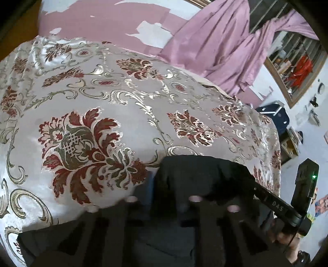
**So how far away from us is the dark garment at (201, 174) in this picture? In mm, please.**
178 mm

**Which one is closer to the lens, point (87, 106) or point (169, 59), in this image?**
point (87, 106)

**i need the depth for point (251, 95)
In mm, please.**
858 mm

